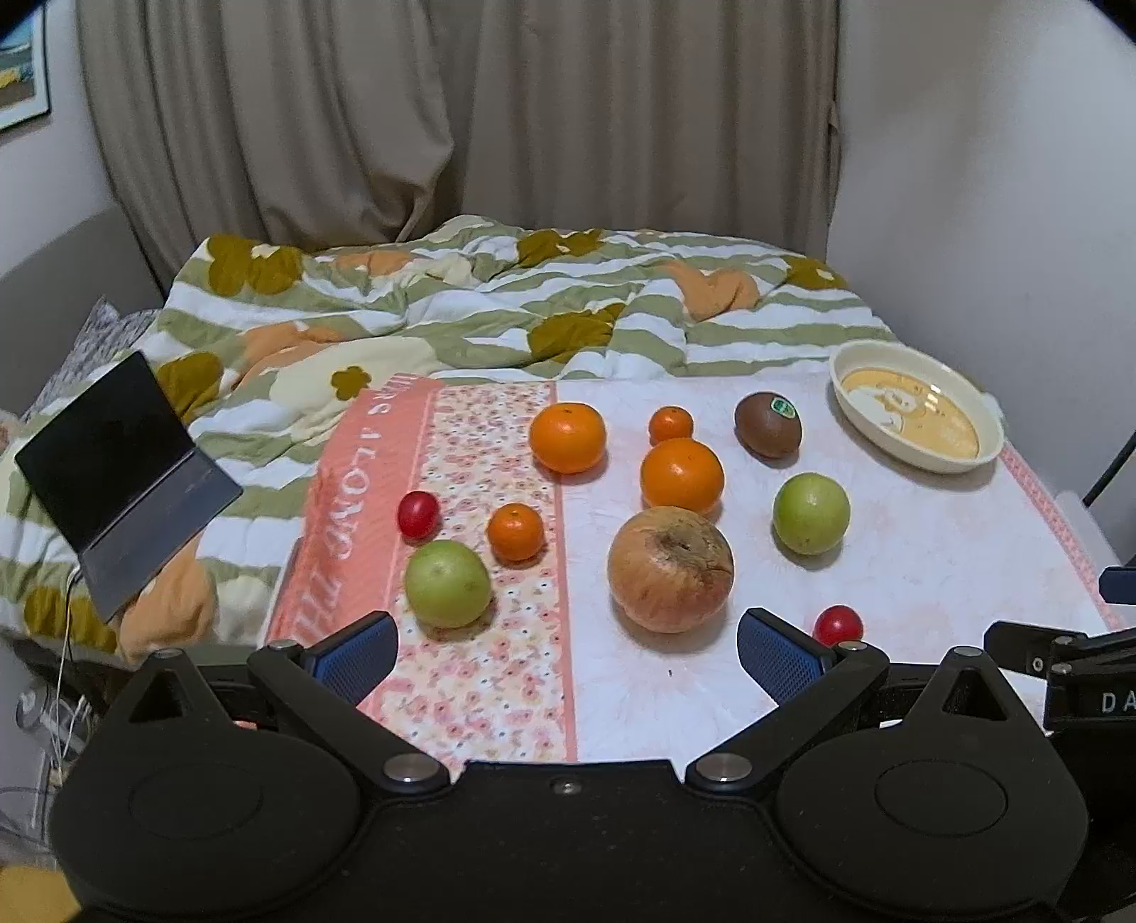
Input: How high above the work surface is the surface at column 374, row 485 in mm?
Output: 0
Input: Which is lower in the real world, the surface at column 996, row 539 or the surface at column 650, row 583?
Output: surface at column 996, row 539
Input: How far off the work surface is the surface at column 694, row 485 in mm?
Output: 36
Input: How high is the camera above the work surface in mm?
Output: 279
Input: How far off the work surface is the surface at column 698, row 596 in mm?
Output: 49
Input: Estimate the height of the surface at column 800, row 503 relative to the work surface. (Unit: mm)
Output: 42
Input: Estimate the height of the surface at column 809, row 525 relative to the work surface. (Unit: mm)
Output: 36
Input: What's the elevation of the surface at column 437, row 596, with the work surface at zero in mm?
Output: 35
